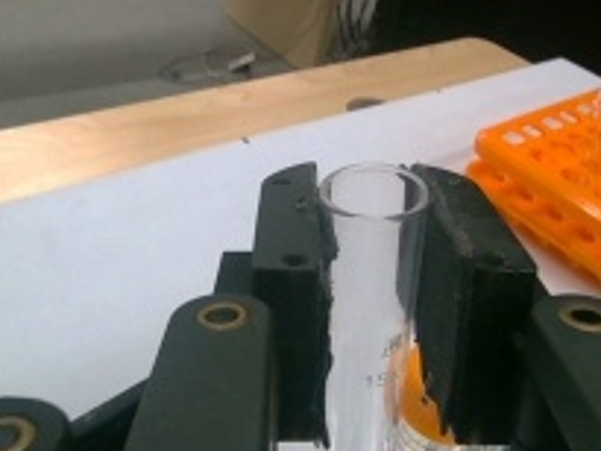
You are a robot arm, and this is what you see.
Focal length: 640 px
- Would you say the spot at (133, 303) or the spot at (104, 437) is farther from the camera?
- the spot at (133, 303)
- Checking: how far is the spot at (1, 317) from my camera right now? [cm] Round it.
- 28 centimeters
- Find which of the spot at (564, 19) and the spot at (303, 57) lies farther from the camera.
- the spot at (303, 57)
- depth from camera for the spot at (555, 156)
[cm] Round it.
- 38 centimeters
- What's the depth to the spot at (397, 115)? [cm] Round it.
- 49 centimeters
- Distance from the spot at (1, 317) to the spot at (555, 156)? [cm] Round it.
- 32 centimeters
